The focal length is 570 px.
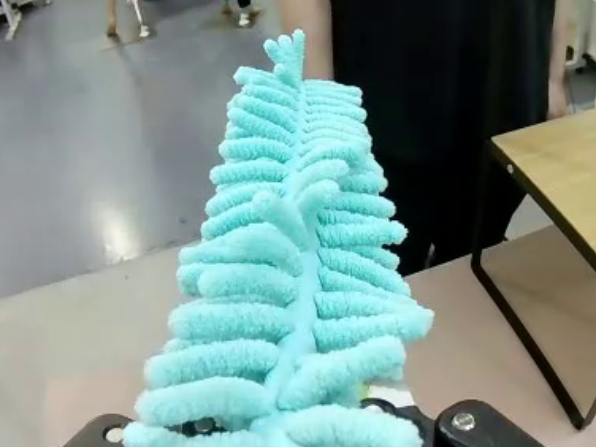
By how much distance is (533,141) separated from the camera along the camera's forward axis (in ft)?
1.48

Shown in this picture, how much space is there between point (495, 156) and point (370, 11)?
0.946ft

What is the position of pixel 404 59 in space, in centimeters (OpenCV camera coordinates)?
(13.3, -19.9, 67.7)

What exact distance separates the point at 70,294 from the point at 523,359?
1631mm

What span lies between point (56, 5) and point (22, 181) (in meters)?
2.49

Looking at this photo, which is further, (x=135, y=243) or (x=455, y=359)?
(x=135, y=243)

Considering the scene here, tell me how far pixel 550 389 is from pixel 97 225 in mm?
1862

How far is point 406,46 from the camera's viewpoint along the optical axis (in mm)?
667

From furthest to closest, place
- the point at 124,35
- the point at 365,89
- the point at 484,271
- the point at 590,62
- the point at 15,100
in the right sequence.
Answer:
the point at 124,35 > the point at 15,100 > the point at 590,62 > the point at 365,89 > the point at 484,271

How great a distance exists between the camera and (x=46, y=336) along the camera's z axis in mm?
1671

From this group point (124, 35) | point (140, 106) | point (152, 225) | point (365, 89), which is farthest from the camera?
point (124, 35)

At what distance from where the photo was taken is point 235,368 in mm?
113

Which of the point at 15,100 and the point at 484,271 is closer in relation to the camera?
the point at 484,271

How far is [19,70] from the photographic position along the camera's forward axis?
10.684 feet

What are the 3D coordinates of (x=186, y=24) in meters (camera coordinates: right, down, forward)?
(-0.679, -1.221, 3.341)

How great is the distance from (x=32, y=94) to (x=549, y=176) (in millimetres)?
3143

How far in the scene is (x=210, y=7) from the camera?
3513 millimetres

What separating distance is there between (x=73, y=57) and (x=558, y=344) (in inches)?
133.11

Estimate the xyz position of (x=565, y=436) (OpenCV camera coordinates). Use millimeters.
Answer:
(222, 178, 420)

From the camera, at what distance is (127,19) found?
351.9 cm

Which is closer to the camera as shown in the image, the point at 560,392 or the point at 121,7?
the point at 560,392

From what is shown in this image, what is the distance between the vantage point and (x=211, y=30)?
3.21 metres

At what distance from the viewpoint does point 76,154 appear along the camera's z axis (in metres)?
2.42
